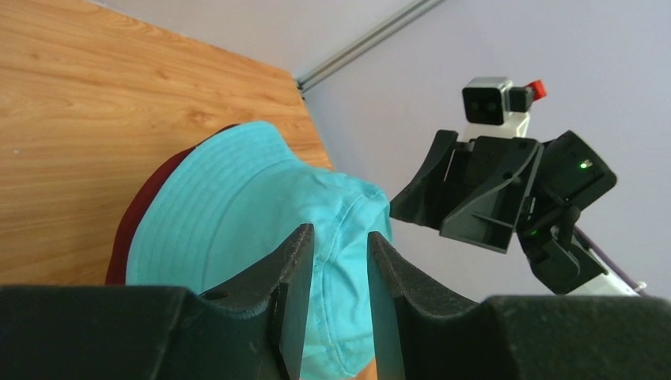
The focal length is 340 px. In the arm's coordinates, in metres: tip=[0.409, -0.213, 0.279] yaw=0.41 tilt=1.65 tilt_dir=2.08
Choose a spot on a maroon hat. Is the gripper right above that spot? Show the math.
Maroon hat: pixel (130, 229)
Spot straight below the gripper: (66, 370)
Offset right in the image: about -0.041 m, ignoring height (the point only appears right of the landing spot because of the viewpoint)
Offset up in the image: about 0.055 m
Image right, in the arm's axes = (cos(yaw), sin(yaw)) = (cos(0.41), sin(0.41)) = (0.917, 0.399)
Image up, in the arm's axes = (-sin(yaw), cos(yaw)) = (-0.399, 0.917)
Move = offset right * image right + offset up * image up = -0.041 * (0.917, 0.399) + 0.055 * (-0.399, 0.917) = (-0.060, 0.034) m
Goal = tip + move = (0.409, -0.213) + (-0.060, 0.034) = (0.349, -0.179) m
Length of the move = sqrt((-0.060)^2 + 0.034^2) = 0.069 m
Lined up (within 0.02 m)? 0.069 >= 0.02, so no
